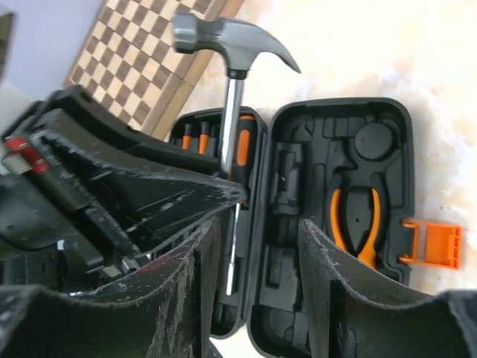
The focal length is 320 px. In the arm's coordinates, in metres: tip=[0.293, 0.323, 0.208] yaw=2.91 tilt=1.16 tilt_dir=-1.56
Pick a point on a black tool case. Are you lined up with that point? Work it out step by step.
Black tool case: at (338, 139)
Where the gripper would land, going straight down: (352, 241)
Gap right in the image ~ -0.009 m
Gap up in the image ~ 0.099 m
Image right, in the arm's axes = (cos(yaw), sin(yaw)) = (cos(2.91), sin(2.91)) = (-0.973, 0.230)
Image up, in the arm's axes = (-sin(yaw), cos(yaw)) = (-0.230, -0.973)
Move = gap right * image right + gap up * image up = -0.009 * (-0.973, 0.230) + 0.099 * (-0.230, -0.973) = (-0.014, -0.098) m
New position = tip + move = (0.293, 0.323) + (-0.014, -0.098) = (0.279, 0.225) m
Distance to move = sqrt((-0.014)**2 + (-0.098)**2) = 0.099 m
Lined up (within 0.02 m)? 0.099 >= 0.02, so no
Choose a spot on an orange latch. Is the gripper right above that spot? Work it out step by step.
Orange latch: at (437, 250)
Where the gripper would land, going straight down: (352, 241)
Gap right in the image ~ 0.069 m
Gap up in the image ~ -0.008 m
Image right, in the arm's axes = (cos(yaw), sin(yaw)) = (cos(2.91), sin(2.91)) = (-0.973, 0.230)
Image up, in the arm's axes = (-sin(yaw), cos(yaw)) = (-0.230, -0.973)
Move = gap right * image right + gap up * image up = 0.069 * (-0.973, 0.230) + (-0.008) * (-0.230, -0.973) = (-0.065, 0.024) m
New position = tip + move = (0.293, 0.323) + (-0.065, 0.024) = (0.228, 0.347) m
Distance to move = sqrt((-0.065)**2 + 0.024**2) = 0.069 m
Lined up (within 0.02 m)? 0.069 >= 0.02, so no
